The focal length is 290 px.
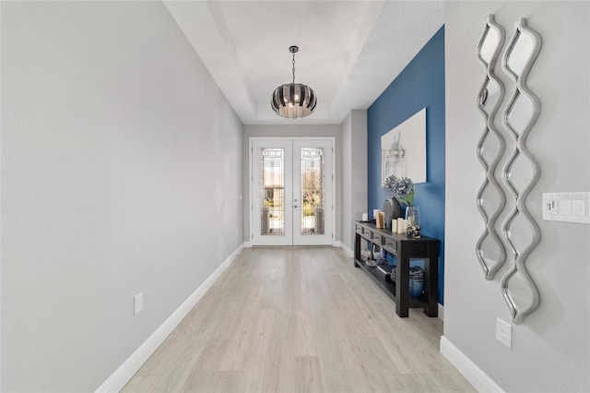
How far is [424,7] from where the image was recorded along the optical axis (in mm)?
2303

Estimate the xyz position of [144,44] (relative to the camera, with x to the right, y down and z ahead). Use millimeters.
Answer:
(-1006, -1012, 1946)

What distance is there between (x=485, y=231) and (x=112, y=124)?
2.10 metres

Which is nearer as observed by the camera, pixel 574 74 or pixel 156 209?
pixel 574 74

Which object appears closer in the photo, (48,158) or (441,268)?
(48,158)

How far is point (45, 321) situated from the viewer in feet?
3.82

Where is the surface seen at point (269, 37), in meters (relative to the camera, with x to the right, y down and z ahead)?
(-0.28, -1.75, 3.21)

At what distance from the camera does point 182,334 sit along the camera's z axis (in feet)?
7.43

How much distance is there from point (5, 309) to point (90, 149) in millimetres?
745

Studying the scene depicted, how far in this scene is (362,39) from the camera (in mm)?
2875

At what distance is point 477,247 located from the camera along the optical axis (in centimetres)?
162

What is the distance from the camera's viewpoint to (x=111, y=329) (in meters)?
1.57

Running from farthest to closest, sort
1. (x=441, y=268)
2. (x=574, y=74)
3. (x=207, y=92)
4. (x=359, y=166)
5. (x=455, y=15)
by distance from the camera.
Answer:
1. (x=359, y=166)
2. (x=207, y=92)
3. (x=441, y=268)
4. (x=455, y=15)
5. (x=574, y=74)

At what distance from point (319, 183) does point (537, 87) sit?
4.80 m

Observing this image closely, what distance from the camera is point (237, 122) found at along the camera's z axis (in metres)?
5.36

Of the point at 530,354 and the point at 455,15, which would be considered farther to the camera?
the point at 455,15

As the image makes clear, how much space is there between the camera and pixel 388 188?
325 centimetres

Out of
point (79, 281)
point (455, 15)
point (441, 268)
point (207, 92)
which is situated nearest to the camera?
point (79, 281)

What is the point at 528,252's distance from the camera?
128cm

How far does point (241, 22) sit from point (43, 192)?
2513 millimetres

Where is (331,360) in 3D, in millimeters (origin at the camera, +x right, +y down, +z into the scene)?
(238, 1069, 1906)

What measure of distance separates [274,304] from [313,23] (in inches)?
112

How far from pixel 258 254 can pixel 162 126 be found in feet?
11.5
